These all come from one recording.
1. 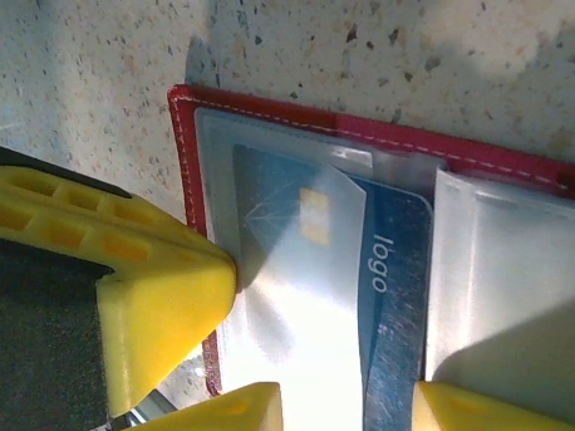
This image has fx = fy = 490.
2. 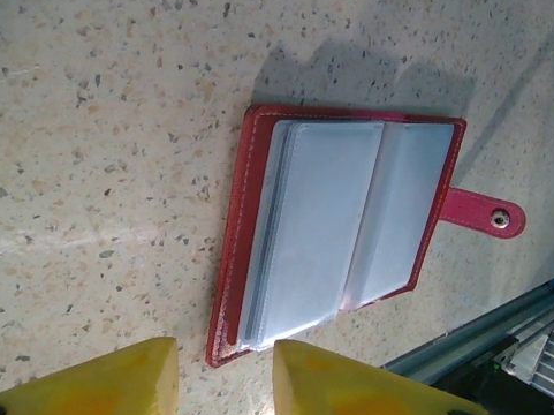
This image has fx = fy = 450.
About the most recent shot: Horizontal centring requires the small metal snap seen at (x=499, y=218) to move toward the left.
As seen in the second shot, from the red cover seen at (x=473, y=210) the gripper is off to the left.
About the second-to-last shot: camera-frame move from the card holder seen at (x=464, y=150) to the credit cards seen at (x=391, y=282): 0.010 m left, 0.023 m down and 0.016 m forward
